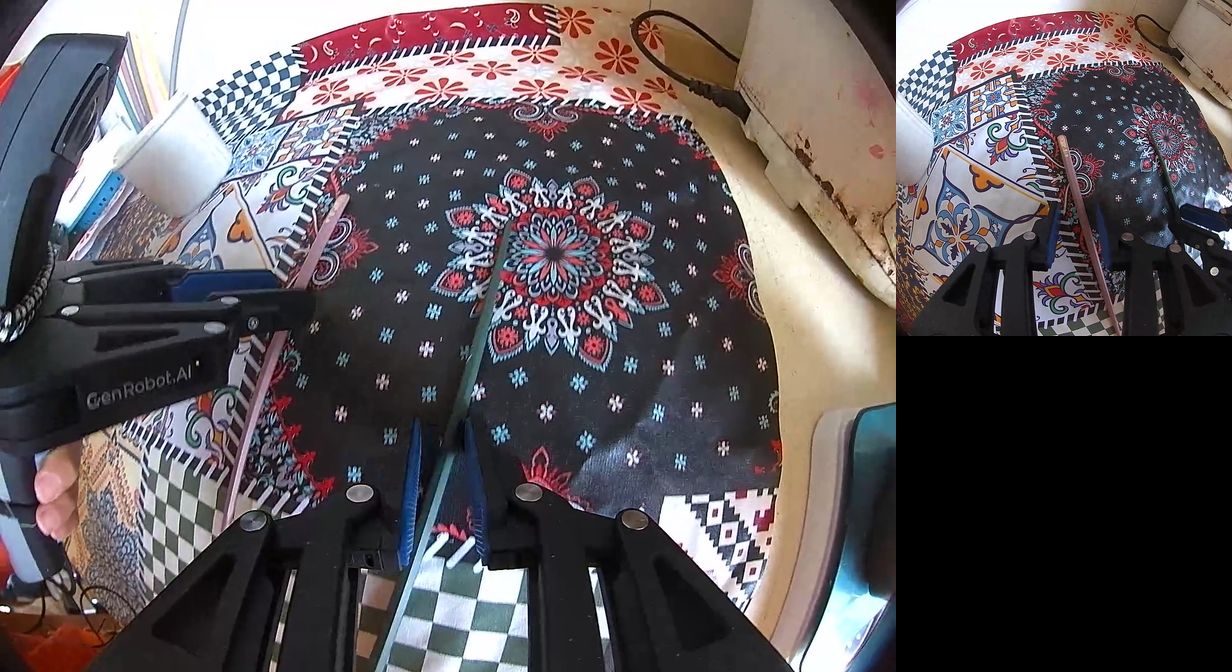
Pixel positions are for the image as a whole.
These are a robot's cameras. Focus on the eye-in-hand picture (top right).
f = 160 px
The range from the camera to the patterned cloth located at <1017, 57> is 0.18 m.
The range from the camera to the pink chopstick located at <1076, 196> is 0.13 m.
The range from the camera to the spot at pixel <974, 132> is 0.15 m.
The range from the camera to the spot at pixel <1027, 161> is 0.14 m.
